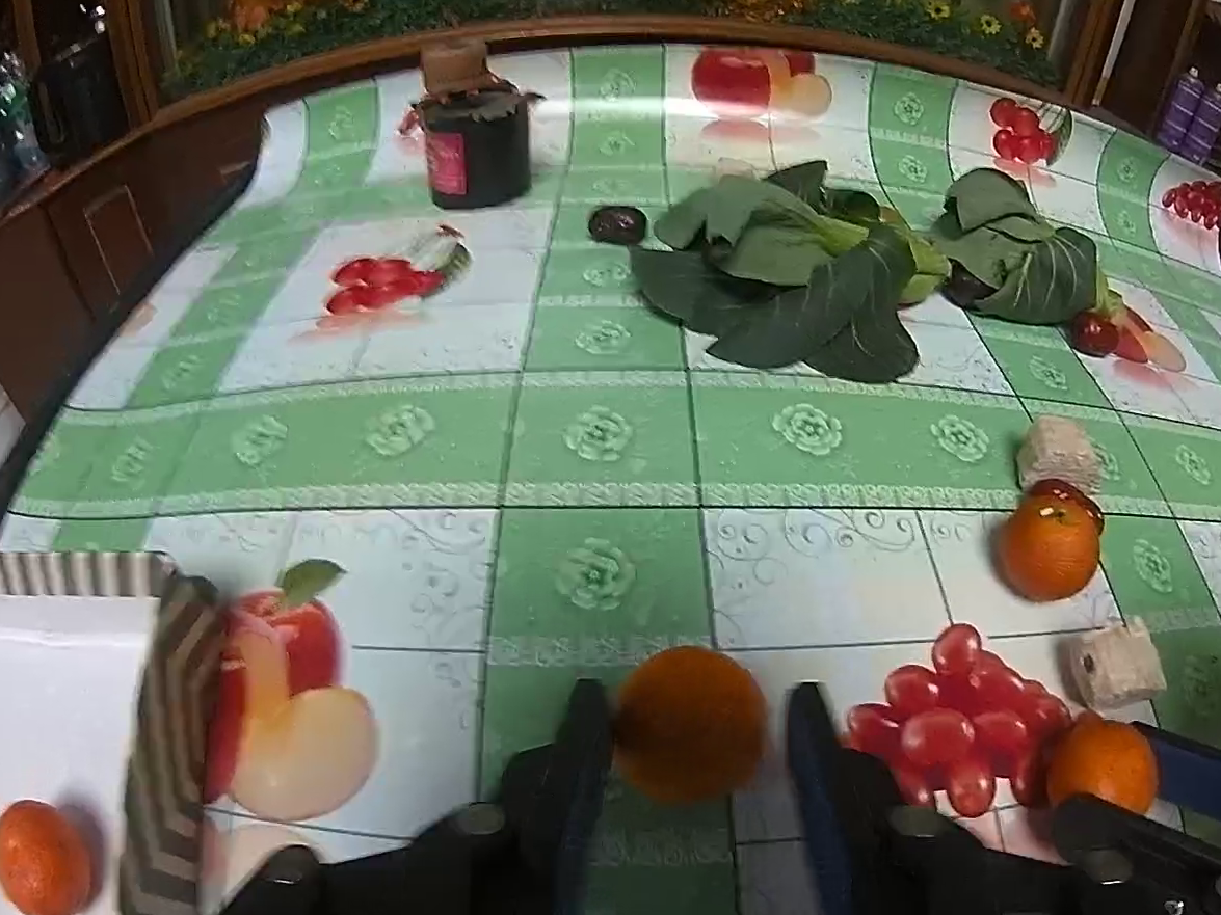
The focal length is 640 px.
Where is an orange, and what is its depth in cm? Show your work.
Position in the image: (692, 712)
Opposite edges: (691, 647), (691, 802)
Size in pixels = 802 - 647 = 155 px
Real size: about 2.9 cm
Distance = focal length * real size / size in pixels = 640 * 2.9 / 155 = 12.0 cm
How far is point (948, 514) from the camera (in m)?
0.20
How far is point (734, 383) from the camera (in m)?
0.22
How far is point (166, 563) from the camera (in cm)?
12.0
